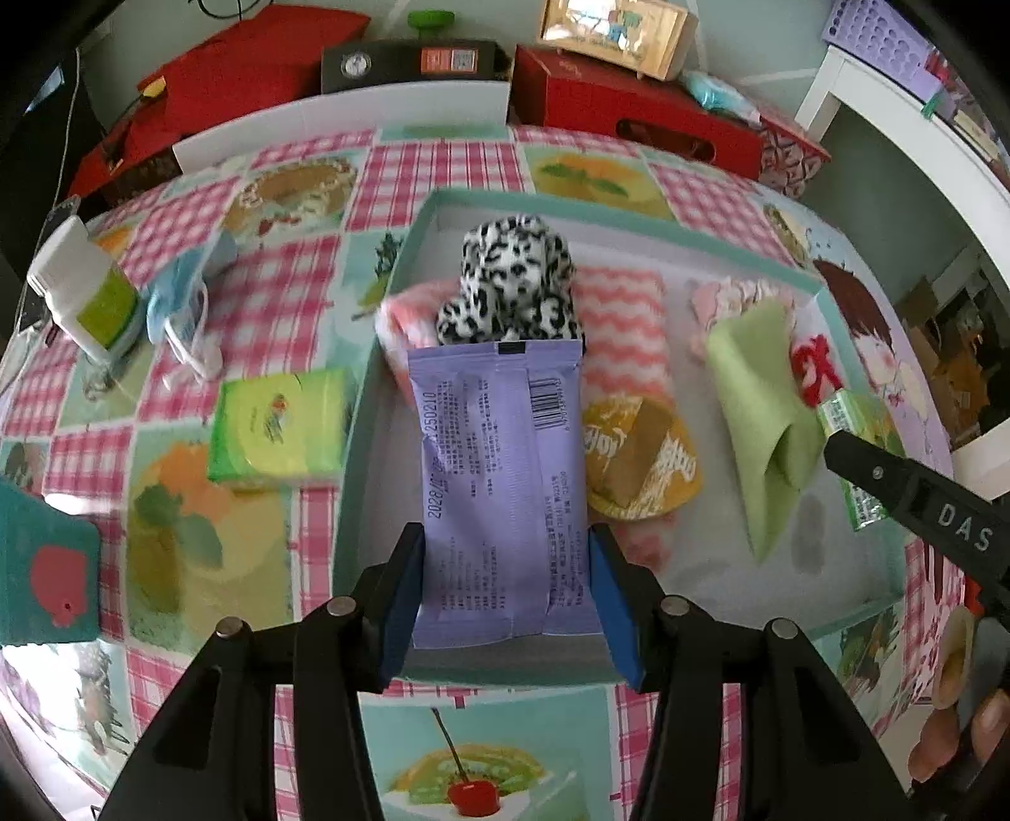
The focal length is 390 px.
I need to know whether the purple packet at (503, 463) is narrow enough for fingers that open to 3.9 cm. Is it? Yes or no? Answer: No.
The location of the round yellow packet at (643, 472): how do I move the purple packet at (503, 463) there, using the camera's left/right, up/down and forward/back? Use cm. Positive means right and up and forward. Answer: (4.9, -0.4, 0.9)
